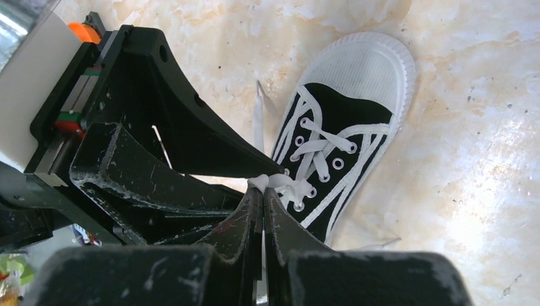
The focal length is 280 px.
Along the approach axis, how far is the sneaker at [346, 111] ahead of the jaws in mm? Approximately 79 mm.
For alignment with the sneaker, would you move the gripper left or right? Right.
